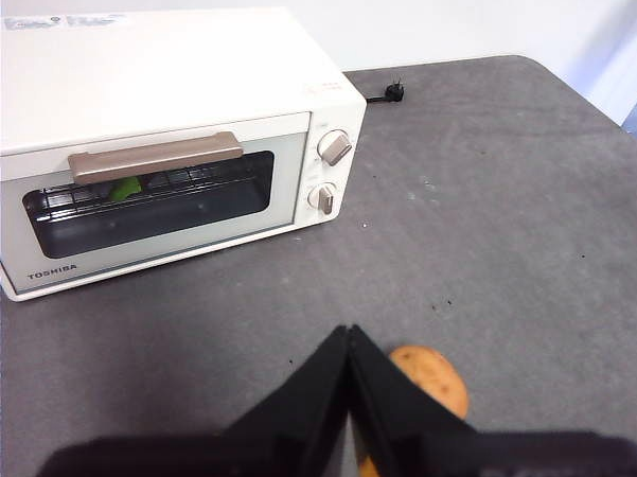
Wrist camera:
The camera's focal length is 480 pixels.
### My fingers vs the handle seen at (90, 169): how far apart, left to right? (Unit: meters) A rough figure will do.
left: 0.20 m

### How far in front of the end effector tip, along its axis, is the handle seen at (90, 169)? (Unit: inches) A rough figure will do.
10 in

